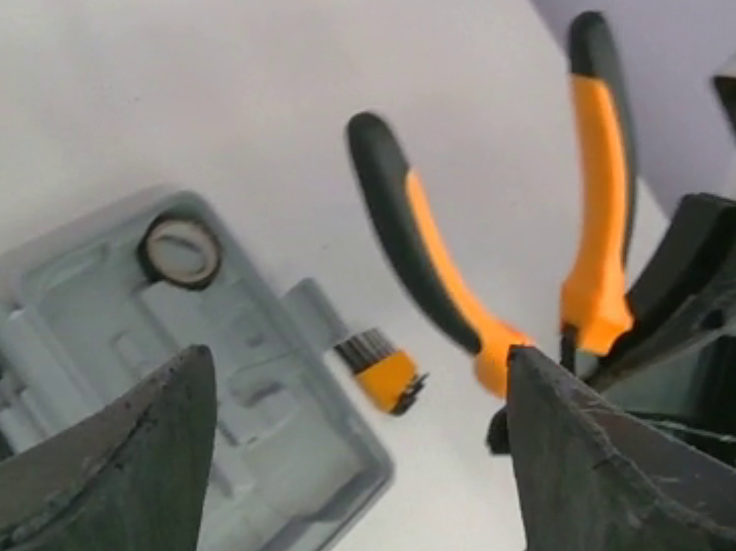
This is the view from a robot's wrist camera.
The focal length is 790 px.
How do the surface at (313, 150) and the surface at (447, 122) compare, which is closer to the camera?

the surface at (313, 150)

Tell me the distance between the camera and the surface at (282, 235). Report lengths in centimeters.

~49.4 cm

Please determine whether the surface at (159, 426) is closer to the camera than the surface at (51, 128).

yes

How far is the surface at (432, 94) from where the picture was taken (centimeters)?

~63.9 cm

